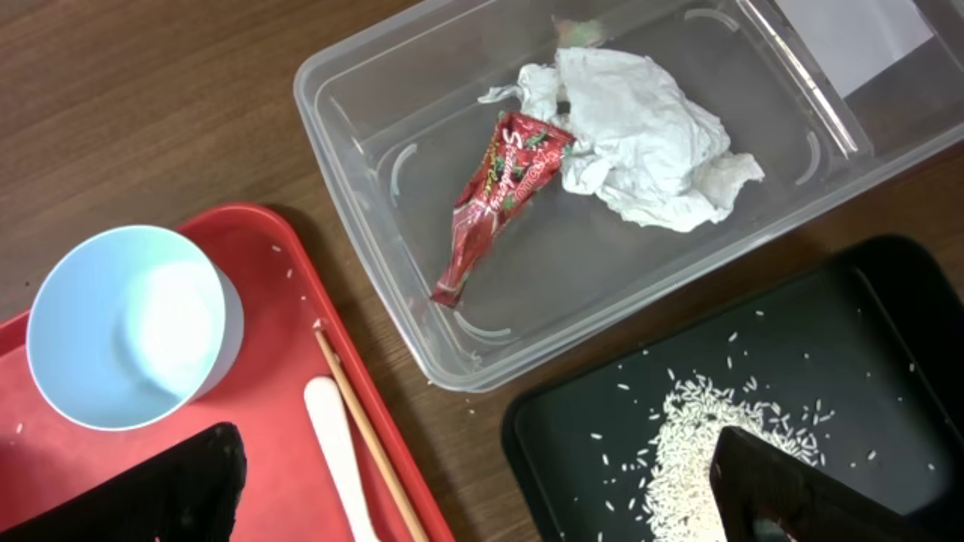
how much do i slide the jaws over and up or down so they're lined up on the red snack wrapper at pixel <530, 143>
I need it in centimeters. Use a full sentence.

The end effector points straight at the red snack wrapper after shifting 3 centimetres to the right and 1 centimetre up.

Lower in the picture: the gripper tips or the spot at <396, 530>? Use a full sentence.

In the picture, the spot at <396, 530> appears lower than the gripper tips.

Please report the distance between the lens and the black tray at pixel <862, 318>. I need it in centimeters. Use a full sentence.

From the viewpoint of this photo, the black tray at pixel <862, 318> is 31 centimetres away.

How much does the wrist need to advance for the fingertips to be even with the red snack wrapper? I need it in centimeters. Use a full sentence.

Looking down the gripper's axis, the fingertips are behind the red snack wrapper by 25 centimetres.

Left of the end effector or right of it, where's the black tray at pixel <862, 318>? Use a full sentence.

Relative to the gripper, the black tray at pixel <862, 318> is on the right.

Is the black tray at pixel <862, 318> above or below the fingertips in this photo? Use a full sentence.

The black tray at pixel <862, 318> appears above the fingertips in the photo.

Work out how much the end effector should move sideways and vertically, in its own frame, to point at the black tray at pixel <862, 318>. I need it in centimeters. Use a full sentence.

The sideways and vertical offset from the gripper's axis to the black tray at pixel <862, 318> is 25 centimetres to the right and 9 centimetres down.

